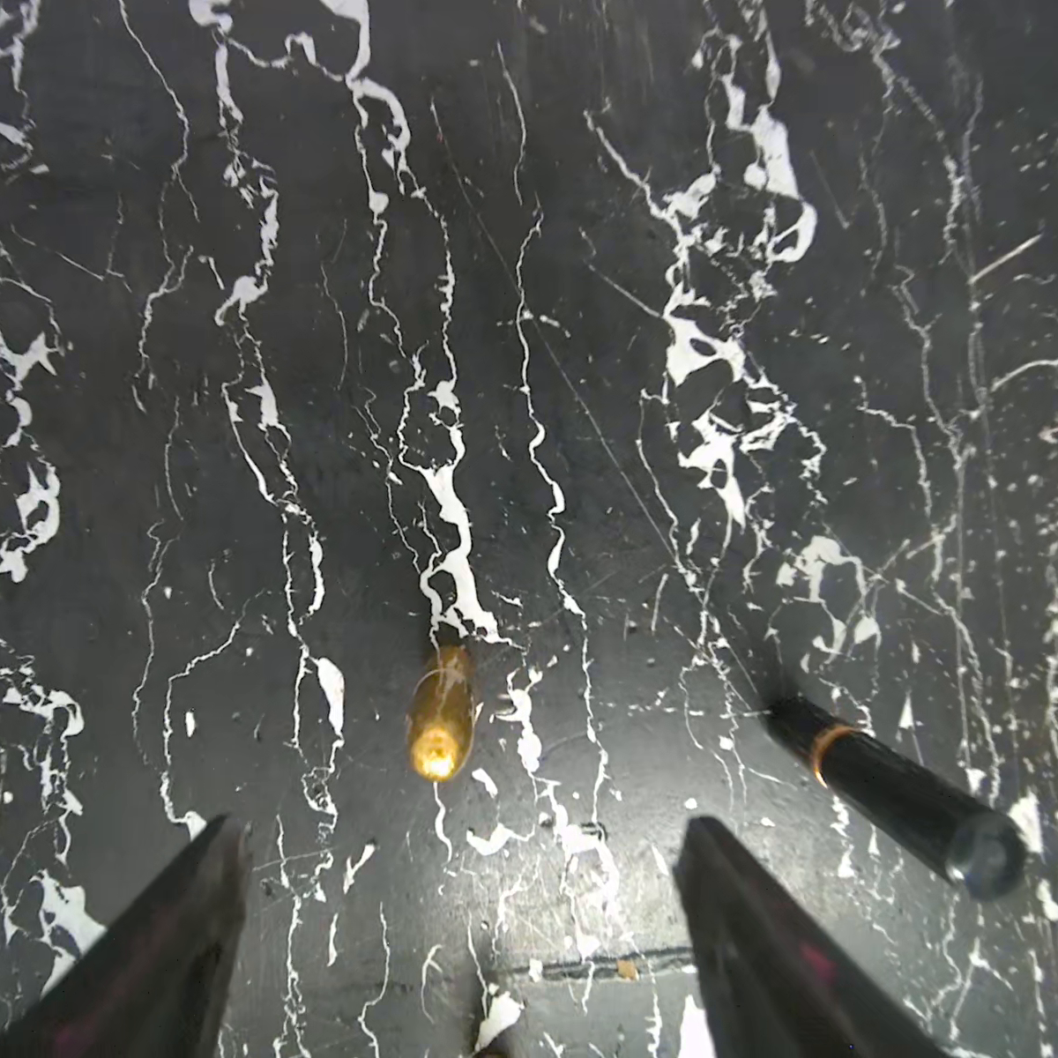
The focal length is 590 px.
[request] To pick up the black lipstick at [897, 797], how wide is it across? Reply in plain English.
[reply] It's about 19 millimeters across.
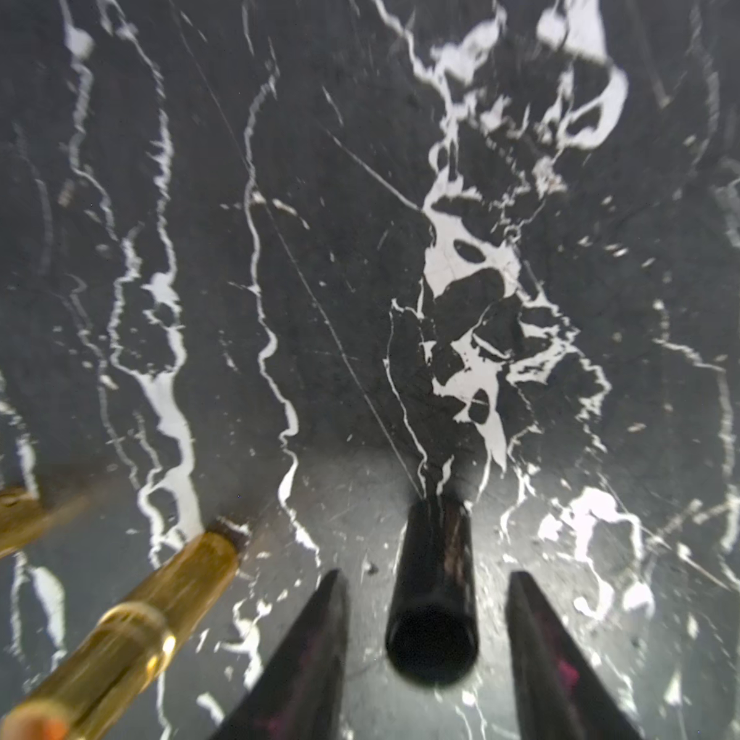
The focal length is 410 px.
[request] To pick up the cylindrical cap at [433, 597], how wide is it across? Reply in plain English.
[reply] It's about 19 millimeters across.
